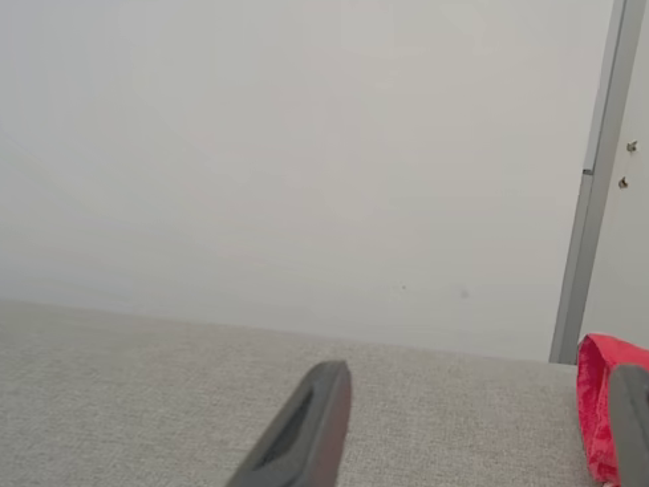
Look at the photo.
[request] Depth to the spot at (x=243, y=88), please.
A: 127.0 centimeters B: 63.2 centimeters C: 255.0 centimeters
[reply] B
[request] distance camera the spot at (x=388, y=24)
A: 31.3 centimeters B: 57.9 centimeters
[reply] B
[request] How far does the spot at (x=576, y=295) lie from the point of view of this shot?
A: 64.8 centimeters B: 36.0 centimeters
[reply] A
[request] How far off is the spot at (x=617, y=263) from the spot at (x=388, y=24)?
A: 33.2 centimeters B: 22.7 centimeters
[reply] A
